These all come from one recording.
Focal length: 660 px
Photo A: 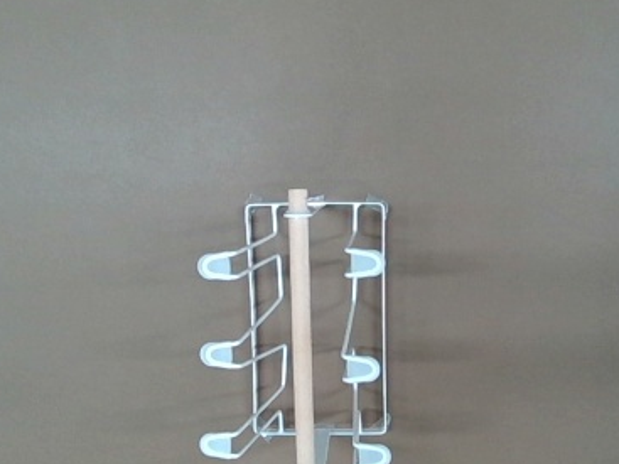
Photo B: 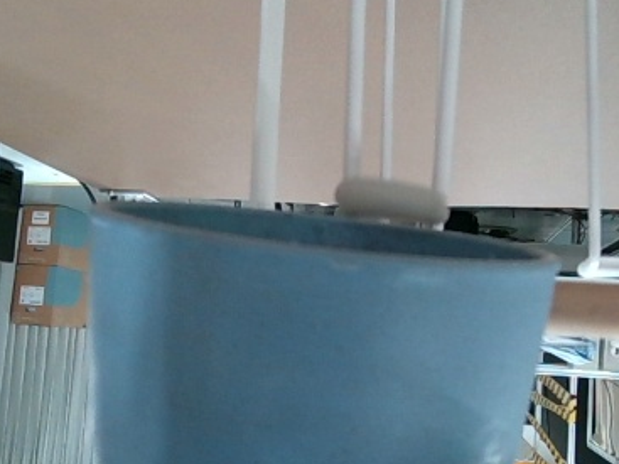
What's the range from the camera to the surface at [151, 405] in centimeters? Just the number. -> 9.4
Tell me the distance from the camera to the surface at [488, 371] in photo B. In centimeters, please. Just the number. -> 9.2
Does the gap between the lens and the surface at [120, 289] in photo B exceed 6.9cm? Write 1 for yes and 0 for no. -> 1
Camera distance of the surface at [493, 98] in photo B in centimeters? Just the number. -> 47.8
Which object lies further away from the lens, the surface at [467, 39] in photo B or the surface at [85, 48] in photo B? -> surface at [85, 48] in photo B
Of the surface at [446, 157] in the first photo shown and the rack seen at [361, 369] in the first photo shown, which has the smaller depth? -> rack seen at [361, 369] in the first photo shown
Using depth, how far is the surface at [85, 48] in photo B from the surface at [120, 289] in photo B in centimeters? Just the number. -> 39.7
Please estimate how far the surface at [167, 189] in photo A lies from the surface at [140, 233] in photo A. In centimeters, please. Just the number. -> 5.1
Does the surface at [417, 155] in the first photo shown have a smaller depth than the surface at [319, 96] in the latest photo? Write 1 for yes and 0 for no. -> 0
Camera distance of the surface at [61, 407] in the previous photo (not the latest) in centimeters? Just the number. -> 66.4
